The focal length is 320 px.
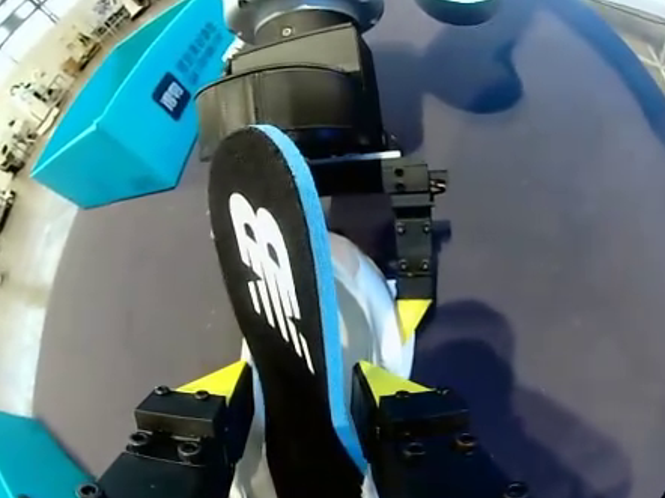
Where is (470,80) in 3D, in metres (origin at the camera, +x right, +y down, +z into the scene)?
(0.150, -0.176, 0.281)

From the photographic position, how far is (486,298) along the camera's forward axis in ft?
0.671

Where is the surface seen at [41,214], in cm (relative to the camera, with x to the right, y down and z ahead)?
(-364.2, -42.0, 274.1)

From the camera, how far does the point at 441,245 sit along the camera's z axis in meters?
0.231

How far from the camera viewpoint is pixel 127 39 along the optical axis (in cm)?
47.3

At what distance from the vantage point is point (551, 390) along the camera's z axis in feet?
0.532

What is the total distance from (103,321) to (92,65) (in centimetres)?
800.8

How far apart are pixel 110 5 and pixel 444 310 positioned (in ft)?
31.459

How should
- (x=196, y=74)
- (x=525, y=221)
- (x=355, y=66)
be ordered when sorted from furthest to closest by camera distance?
(x=196, y=74), (x=525, y=221), (x=355, y=66)

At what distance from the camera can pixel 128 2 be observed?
489.5 centimetres

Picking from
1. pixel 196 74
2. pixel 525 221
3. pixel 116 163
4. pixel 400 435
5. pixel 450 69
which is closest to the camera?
pixel 400 435

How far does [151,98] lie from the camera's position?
0.319 m

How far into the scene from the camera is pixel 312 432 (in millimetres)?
85

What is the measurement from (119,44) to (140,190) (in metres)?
0.432

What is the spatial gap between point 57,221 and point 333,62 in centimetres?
358.3

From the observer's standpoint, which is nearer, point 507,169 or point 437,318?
point 437,318

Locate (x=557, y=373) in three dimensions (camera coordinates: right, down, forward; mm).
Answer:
(155, 85, 165)

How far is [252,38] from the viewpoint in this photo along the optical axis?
0.512 ft

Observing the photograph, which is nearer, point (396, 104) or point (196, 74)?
point (396, 104)

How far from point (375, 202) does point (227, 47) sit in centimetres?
41.9

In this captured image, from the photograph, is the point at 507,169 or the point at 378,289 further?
the point at 507,169

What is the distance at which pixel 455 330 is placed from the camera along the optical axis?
0.204 metres

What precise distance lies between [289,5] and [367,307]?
15.6cm
